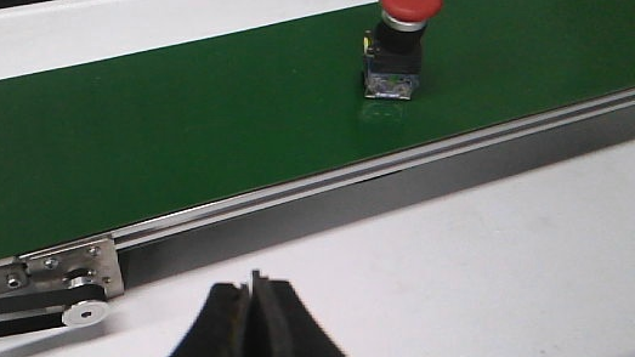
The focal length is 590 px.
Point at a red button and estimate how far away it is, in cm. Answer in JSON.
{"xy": [412, 1], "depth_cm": 36.1}
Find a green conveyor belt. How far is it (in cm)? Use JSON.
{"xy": [7, 168], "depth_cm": 37.3}
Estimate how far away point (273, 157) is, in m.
0.38
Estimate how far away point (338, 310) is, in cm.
39.3
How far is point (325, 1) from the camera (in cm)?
60.4
